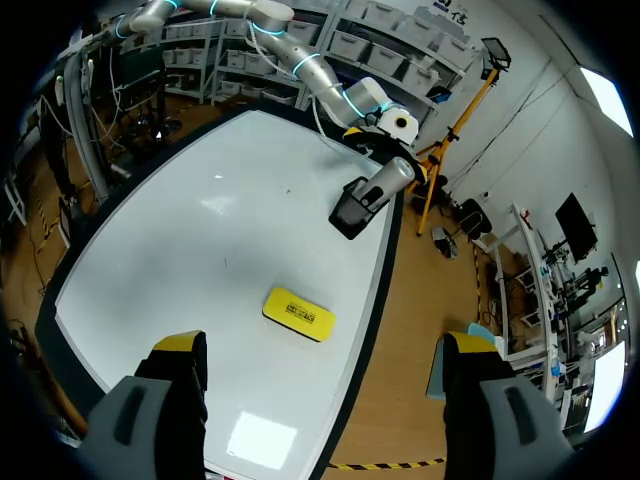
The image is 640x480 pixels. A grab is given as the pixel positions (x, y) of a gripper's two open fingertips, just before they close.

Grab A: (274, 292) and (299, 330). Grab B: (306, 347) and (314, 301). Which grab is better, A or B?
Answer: B

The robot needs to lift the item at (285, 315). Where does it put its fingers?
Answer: [[288, 337], [306, 298]]

